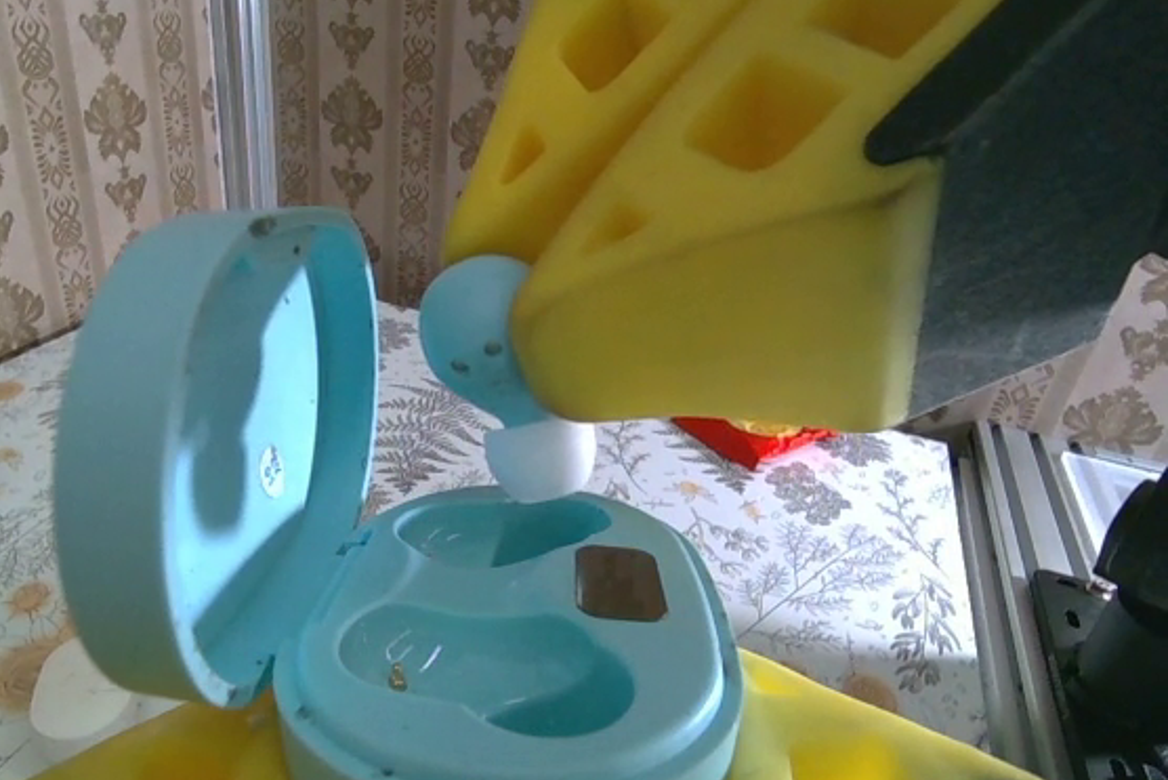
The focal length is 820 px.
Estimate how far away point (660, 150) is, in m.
0.072
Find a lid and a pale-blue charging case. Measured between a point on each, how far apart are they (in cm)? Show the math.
Lid: pixel (217, 400), depth: about 7.7 cm
Pale-blue charging case: pixel (503, 678), depth: about 7.0 cm
Difference in the image plane: about 3.6 cm
Depth difference = 7.7 - 7.0 = 0.7 cm
Total distance = sqrt(difference in the image plane^2 + depth difference^2) = sqrt(3.6^2 + 0.7^2) = 3.7 cm
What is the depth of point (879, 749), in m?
0.068
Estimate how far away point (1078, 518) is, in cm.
57.4
